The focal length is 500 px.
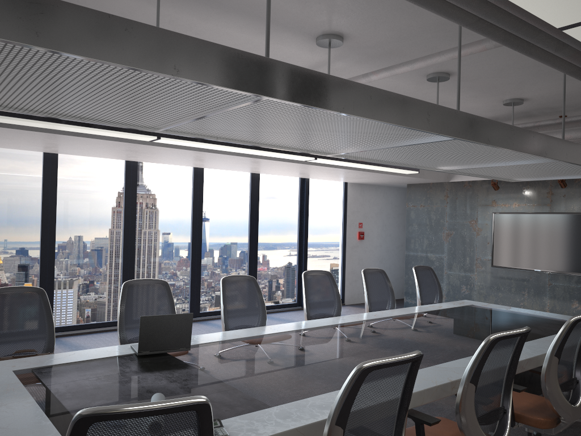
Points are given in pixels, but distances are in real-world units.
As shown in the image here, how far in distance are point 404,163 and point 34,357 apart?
12.1 ft

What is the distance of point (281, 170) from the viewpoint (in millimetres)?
8321

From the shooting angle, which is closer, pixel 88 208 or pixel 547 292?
pixel 88 208

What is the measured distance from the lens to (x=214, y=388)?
9.22 ft

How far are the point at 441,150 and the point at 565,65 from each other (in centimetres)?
106

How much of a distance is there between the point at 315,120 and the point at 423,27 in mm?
1794

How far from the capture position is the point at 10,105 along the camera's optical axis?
2.90 m

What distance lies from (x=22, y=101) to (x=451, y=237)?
8149 mm

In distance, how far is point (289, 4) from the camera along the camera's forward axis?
151 inches

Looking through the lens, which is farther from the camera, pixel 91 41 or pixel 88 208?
pixel 88 208

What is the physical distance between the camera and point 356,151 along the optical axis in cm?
422

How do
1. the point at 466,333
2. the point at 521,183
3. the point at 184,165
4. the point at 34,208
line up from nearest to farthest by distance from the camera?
the point at 466,333 → the point at 34,208 → the point at 184,165 → the point at 521,183

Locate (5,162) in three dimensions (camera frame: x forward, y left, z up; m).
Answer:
(6.68, 3.78, 0.73)

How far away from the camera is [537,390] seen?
505 cm

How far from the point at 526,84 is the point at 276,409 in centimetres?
500

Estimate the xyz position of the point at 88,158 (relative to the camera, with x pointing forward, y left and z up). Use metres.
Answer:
(7.33, 2.95, 0.87)

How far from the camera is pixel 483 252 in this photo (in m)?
8.97

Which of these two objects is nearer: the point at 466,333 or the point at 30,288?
the point at 30,288

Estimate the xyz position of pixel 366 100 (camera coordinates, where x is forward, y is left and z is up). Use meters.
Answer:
(2.89, -0.44, 0.68)

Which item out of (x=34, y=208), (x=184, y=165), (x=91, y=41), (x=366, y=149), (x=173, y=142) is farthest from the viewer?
(x=184, y=165)

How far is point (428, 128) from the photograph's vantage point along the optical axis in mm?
3251

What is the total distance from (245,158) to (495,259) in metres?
4.77

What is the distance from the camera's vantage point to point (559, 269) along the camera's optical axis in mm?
7832
